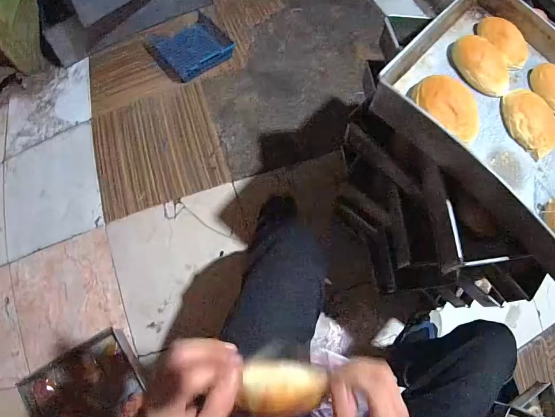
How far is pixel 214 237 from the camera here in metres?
0.934

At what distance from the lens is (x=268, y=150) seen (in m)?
1.011

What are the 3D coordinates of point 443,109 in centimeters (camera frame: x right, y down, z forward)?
(20.3, -12.5, 39.0)

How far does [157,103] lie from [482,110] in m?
0.954

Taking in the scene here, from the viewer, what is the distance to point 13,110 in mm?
1069

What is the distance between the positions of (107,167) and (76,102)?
33.4 centimetres

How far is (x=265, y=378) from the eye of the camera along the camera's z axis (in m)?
0.233

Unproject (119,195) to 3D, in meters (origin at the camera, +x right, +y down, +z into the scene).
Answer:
(-0.462, -0.044, 0.966)

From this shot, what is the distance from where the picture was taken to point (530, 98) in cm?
41.2

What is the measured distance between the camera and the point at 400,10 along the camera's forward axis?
1248mm

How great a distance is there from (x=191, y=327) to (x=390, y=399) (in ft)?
2.306

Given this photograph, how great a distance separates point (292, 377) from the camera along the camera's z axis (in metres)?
0.235

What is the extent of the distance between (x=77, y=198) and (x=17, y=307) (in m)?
0.400

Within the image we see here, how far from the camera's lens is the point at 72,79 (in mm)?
1110

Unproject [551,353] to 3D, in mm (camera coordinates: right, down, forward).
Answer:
(893, 437, 810)

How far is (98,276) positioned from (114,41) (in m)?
0.867

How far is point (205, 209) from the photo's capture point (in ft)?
3.135
